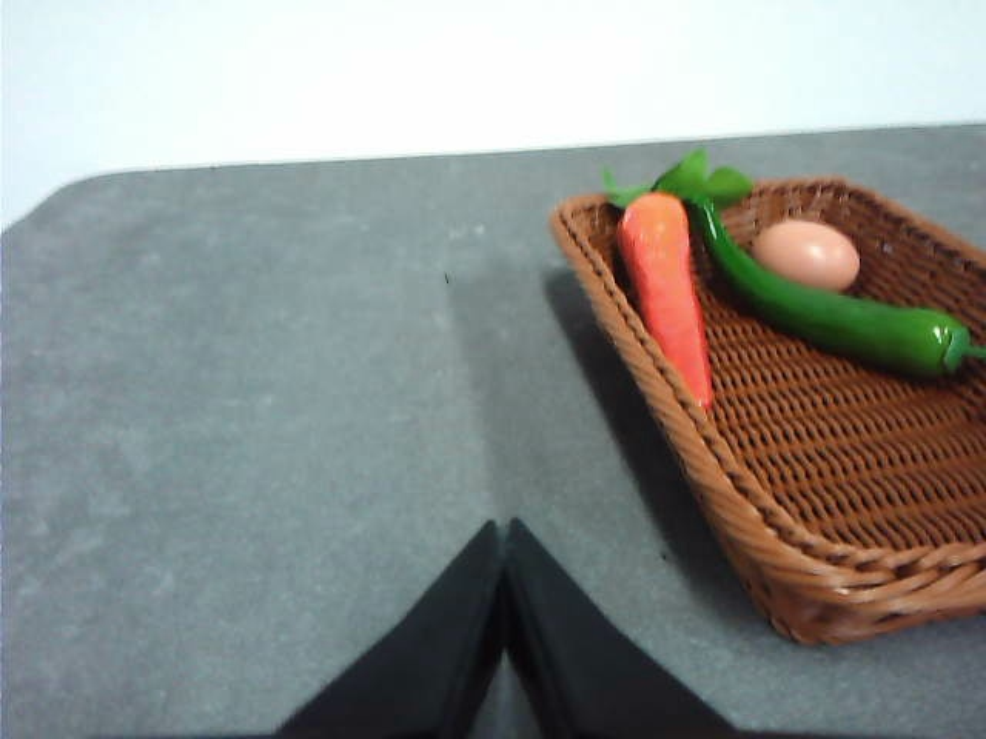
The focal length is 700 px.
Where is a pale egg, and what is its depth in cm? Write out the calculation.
Position in the image: (806, 253)
Edges: (758, 235), (858, 269)
Span in the image = sqrt((858 - 758)^2 + (269 - 235)^2) = 106 px
Actual span ≈ 5.8 cm
Distance = focal length * actual span / span in the image = 700 * 5.8 / 106 = 38.3 cm
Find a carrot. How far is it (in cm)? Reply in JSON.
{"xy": [667, 285], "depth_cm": 35.9}
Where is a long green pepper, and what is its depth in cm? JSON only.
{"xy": [832, 317], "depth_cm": 35.5}
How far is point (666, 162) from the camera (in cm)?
68.1
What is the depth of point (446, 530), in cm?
28.8
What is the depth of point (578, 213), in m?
0.410
